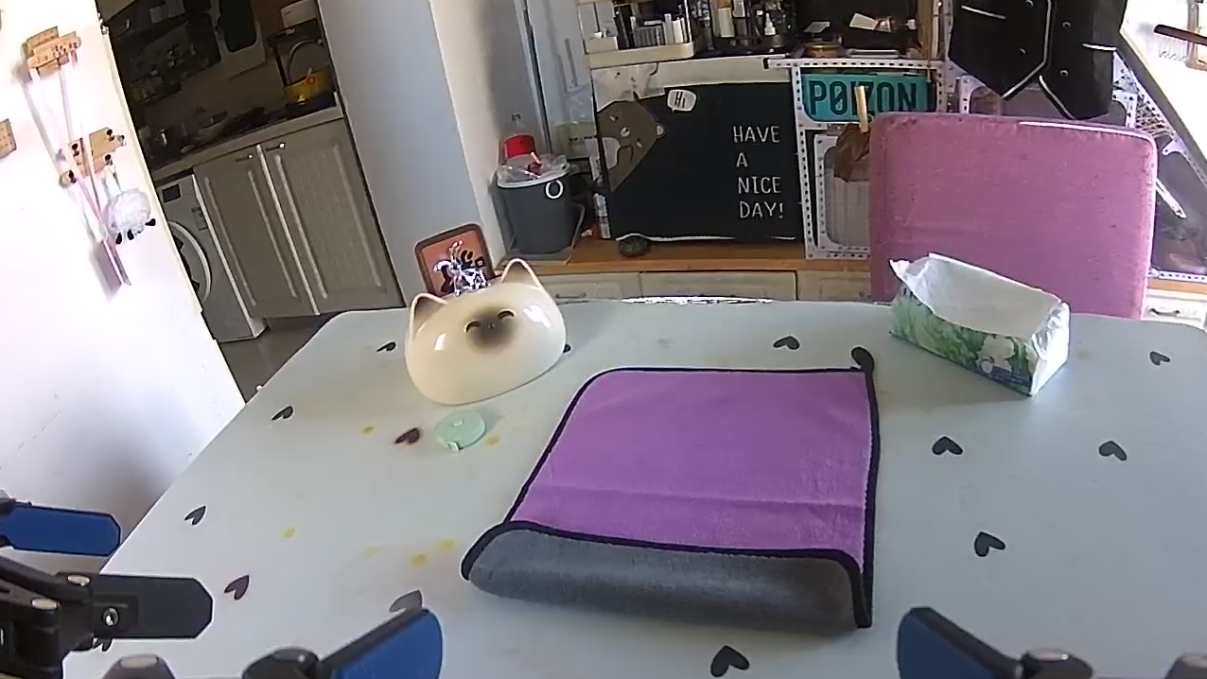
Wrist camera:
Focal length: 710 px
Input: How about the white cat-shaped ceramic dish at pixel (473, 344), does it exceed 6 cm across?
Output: yes
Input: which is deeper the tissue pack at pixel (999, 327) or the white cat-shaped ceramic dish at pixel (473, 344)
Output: the white cat-shaped ceramic dish
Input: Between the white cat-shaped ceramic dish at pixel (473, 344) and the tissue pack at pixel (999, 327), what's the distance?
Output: 51.1 cm
